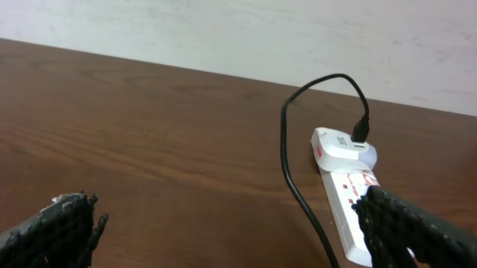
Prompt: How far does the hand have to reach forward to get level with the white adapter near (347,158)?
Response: 8 inches

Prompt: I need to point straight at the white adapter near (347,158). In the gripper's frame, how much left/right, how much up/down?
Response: right 6 inches, then down 4 inches

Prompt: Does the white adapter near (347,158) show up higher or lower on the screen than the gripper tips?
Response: higher

